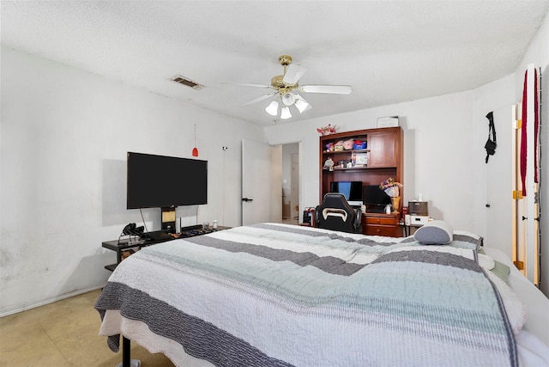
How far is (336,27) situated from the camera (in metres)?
2.15

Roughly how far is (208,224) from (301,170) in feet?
7.17

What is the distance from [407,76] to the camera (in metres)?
3.16

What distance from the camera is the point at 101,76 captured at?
3152mm

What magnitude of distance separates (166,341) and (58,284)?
2.39 metres

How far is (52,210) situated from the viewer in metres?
2.77

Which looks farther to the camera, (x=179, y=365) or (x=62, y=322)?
(x=62, y=322)

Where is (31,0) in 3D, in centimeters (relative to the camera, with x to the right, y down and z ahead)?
(-178, -134, 188)

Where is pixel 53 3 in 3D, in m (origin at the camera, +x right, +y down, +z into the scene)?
(-1.65, -1.34, 1.91)

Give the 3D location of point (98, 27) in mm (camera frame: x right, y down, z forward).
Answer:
(-1506, -1327, 2193)

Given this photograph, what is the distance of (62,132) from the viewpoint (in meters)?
2.85

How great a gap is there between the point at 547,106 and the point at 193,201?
13.1 ft

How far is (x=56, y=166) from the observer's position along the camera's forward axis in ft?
9.18

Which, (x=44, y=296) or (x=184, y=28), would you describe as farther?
(x=44, y=296)

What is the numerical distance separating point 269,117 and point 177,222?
2.56 m

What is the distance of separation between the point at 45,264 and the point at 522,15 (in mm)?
4938

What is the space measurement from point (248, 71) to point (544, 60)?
2651 millimetres

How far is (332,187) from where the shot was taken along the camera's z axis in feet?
15.3

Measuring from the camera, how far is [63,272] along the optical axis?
9.32ft

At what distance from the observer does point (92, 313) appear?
8.20 ft

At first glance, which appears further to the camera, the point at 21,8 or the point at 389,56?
the point at 389,56

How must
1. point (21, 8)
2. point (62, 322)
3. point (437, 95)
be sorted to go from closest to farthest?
point (21, 8), point (62, 322), point (437, 95)

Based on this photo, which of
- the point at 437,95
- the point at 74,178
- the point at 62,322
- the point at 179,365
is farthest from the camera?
the point at 437,95
